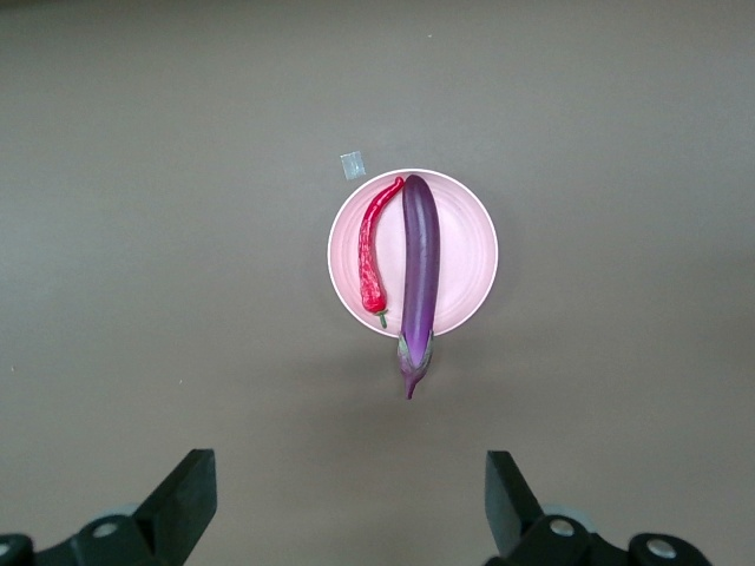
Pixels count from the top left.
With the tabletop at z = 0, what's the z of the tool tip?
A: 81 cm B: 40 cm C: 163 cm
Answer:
B
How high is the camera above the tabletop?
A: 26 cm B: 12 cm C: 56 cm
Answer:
C
